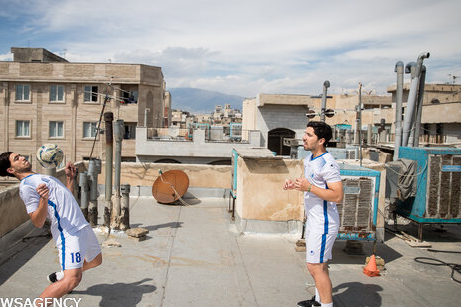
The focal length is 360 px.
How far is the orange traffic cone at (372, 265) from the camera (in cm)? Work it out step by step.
Opposite edges: (372, 254), (372, 277)
Real span ≈ 37.3 cm
Span in the image = 277 − 254 = 23 px
Distance = focal length × real span ÷ span in the image = 360 × 37.3 ÷ 23 = 583.8 cm
